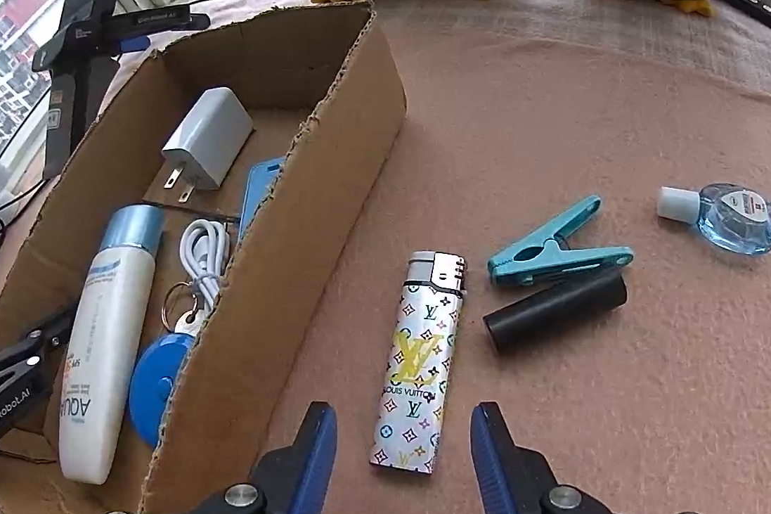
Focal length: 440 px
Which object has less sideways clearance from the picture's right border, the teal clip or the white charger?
the teal clip
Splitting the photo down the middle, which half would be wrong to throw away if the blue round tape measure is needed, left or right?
left
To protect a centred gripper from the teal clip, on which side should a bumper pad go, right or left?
right
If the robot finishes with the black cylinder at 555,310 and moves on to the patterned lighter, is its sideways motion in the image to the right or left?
left
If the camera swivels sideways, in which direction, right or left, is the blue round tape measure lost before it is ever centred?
right
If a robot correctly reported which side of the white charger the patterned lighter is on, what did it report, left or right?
right
